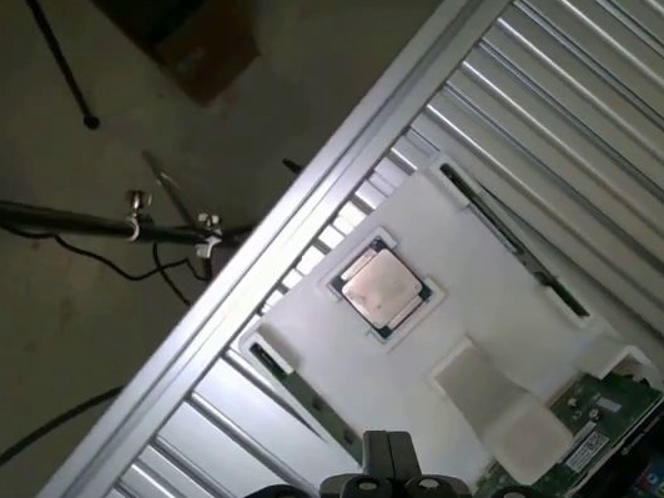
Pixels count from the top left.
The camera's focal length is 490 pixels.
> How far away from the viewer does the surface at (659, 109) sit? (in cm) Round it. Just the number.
34
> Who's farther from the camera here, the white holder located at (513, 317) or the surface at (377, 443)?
white holder located at (513, 317)
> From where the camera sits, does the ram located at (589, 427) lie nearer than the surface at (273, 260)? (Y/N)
Y
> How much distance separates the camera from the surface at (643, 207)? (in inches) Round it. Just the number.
13
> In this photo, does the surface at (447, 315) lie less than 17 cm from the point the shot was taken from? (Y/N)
N
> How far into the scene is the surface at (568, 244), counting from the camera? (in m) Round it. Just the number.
0.34
